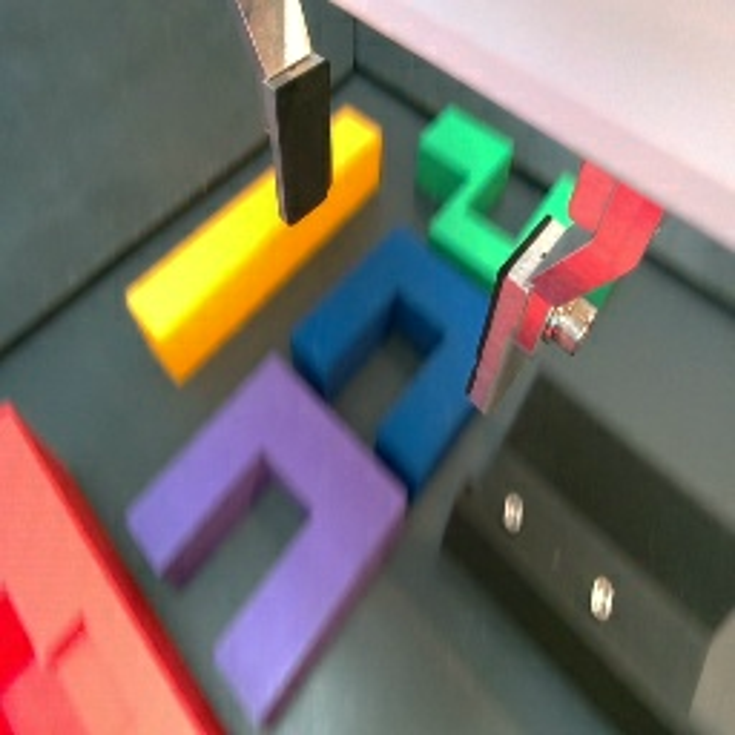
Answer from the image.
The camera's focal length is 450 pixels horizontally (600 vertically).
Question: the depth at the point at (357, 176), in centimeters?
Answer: 33.9

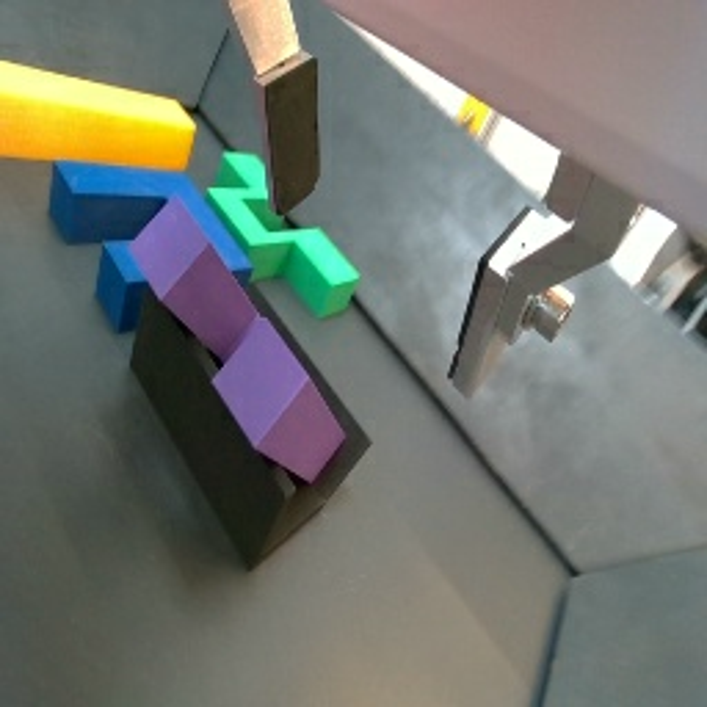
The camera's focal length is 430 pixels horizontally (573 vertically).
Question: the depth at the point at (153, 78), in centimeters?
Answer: 47.1

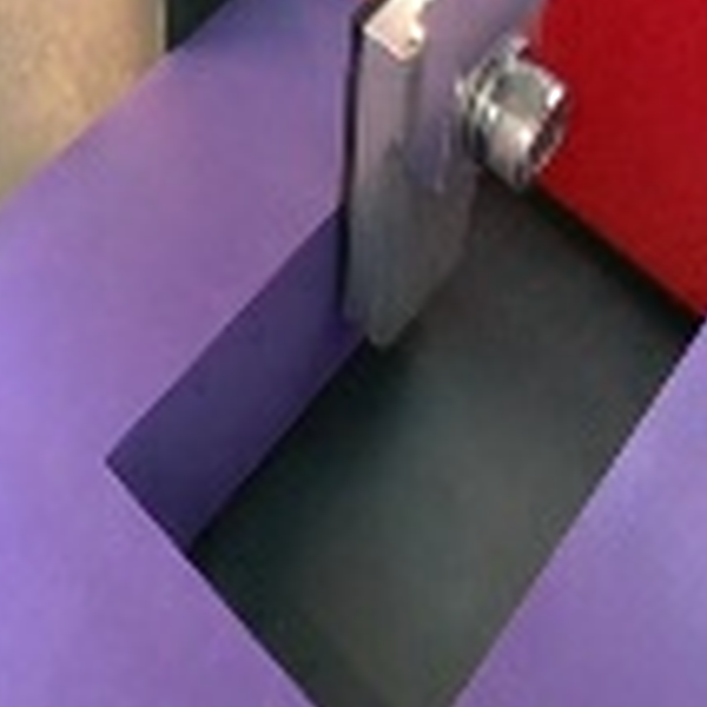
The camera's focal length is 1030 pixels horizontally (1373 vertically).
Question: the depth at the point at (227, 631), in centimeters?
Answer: 11.1

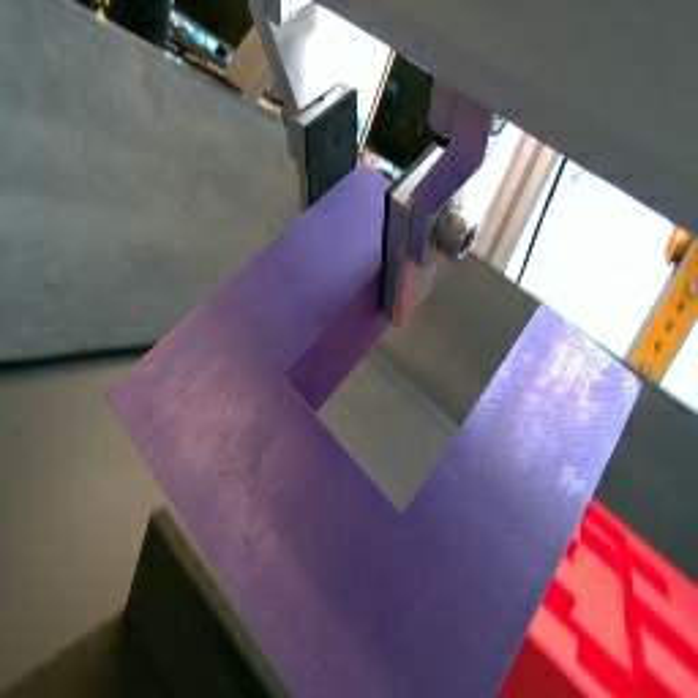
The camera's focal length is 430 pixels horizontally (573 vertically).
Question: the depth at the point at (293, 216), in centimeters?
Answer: 52.7

